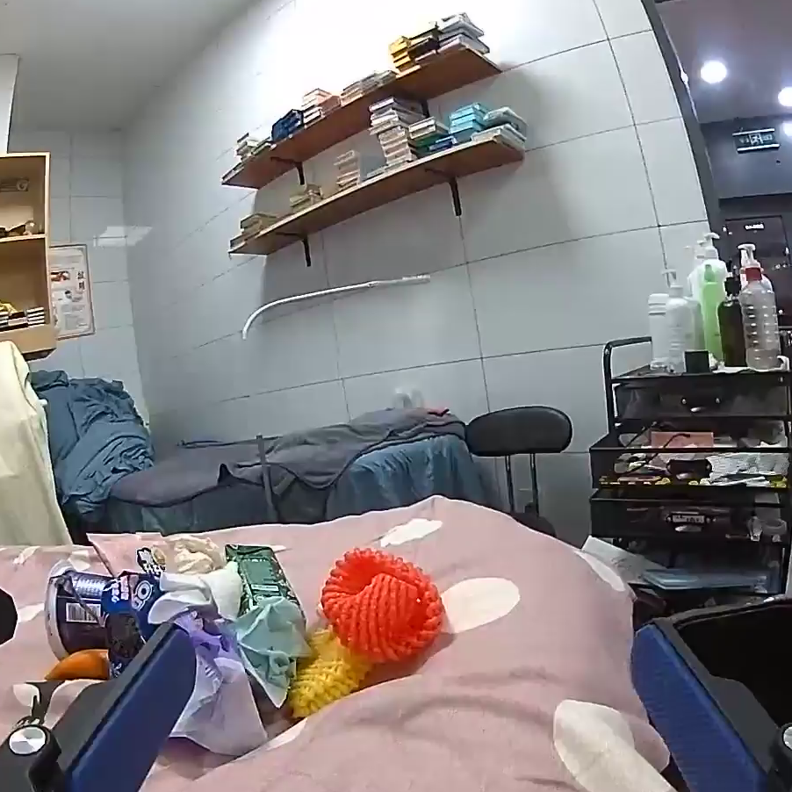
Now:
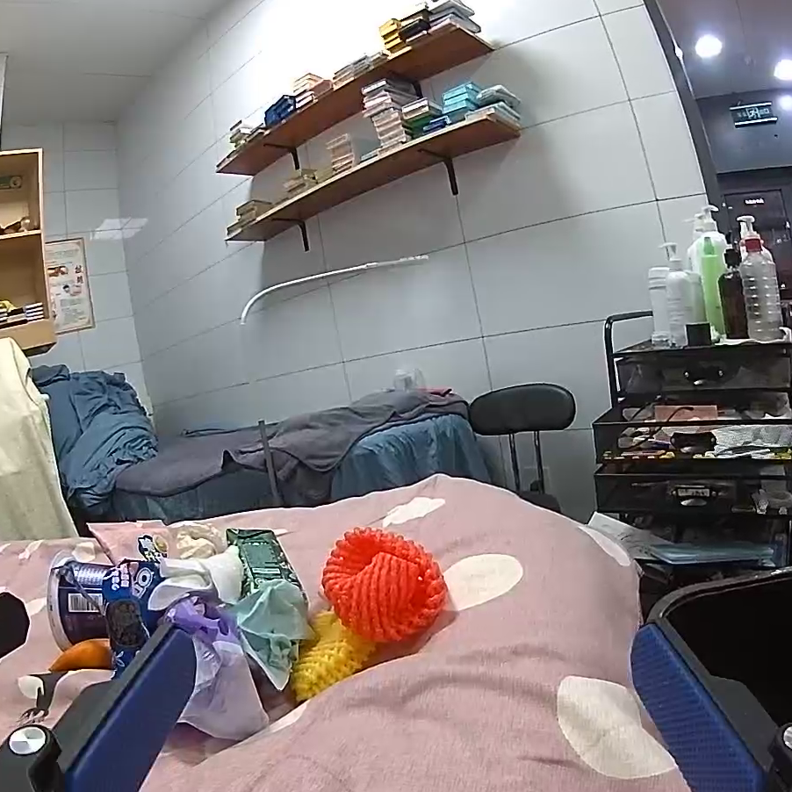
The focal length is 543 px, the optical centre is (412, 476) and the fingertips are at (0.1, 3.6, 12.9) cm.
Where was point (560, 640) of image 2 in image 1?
[557, 664]
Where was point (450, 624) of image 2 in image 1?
[448, 646]
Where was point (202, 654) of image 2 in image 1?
[203, 669]
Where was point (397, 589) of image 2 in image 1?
[396, 610]
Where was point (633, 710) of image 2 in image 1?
[627, 734]
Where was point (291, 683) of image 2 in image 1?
[289, 700]
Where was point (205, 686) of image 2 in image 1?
[206, 702]
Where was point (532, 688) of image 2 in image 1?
[529, 711]
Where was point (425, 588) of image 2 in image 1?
[424, 610]
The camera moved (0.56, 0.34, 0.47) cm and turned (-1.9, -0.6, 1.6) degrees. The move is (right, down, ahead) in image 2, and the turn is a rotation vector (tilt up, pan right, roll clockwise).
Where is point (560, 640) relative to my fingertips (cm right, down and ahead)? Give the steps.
In image 1: (557, 664)
Lens distortion: too large to triangulate
Depth ≈ 29.4 cm
Right of the camera ≈ 8.5 cm
Down from the camera ≈ 9.4 cm
Offset = (right, down, depth) - fingertips = (8.5, 9.4, 29.4) - (0.1, 3.6, 12.9) = (8.4, 5.8, 16.5) cm
If I closed now, would that point be between the fingertips? no
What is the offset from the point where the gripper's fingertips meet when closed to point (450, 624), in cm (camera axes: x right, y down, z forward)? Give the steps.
In image 1: (448, 646)
Lens distortion: small
Without the rotation = (448, 646) rotated by (1.9, 0.6, -1.6) degrees = (458, 625)
Disparity in x = 458 - 450 = 8 px, too small to triangulate
Depth ≈ 34.5 cm
Right of the camera ≈ 2.5 cm
Down from the camera ≈ 9.7 cm
Offset = (right, down, depth) - fingertips = (2.5, 9.7, 34.5) - (0.1, 3.6, 12.9) = (2.4, 6.1, 21.6) cm
If I closed now, would that point be between the fingertips? no
